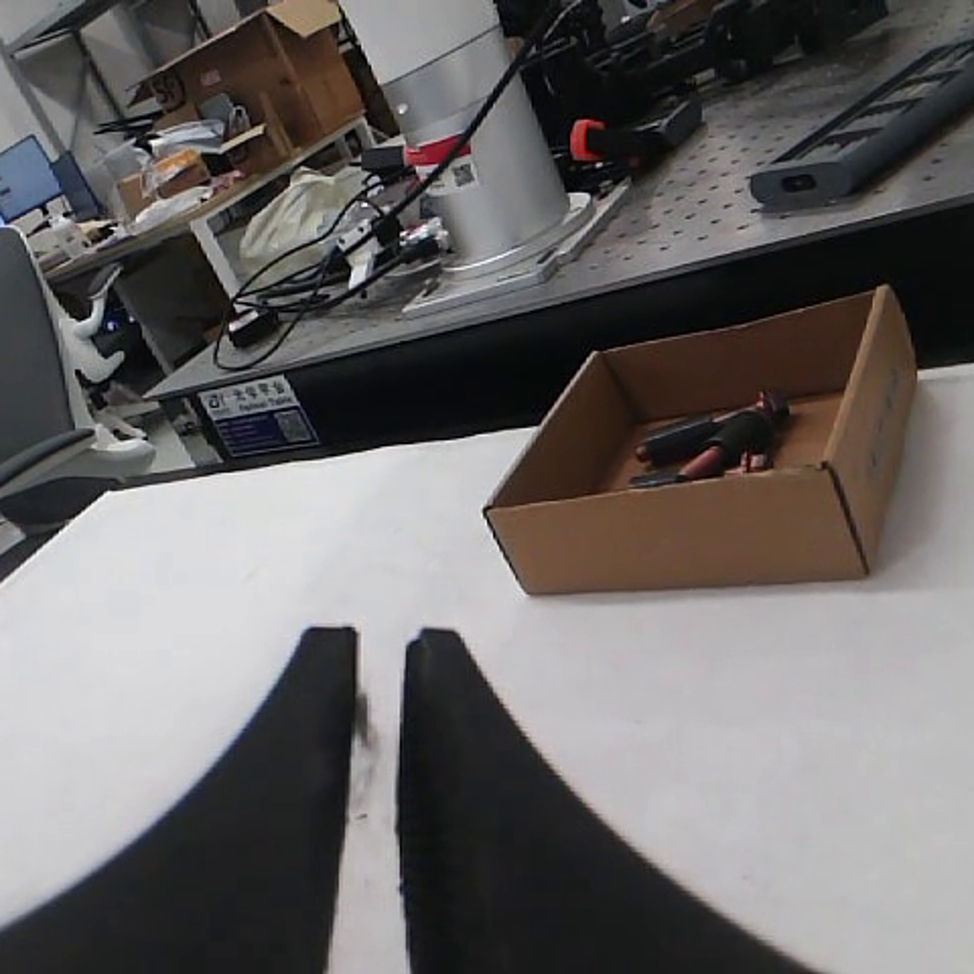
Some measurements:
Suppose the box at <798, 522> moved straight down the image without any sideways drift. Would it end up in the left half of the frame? No
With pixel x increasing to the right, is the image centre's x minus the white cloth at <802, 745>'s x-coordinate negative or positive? Negative
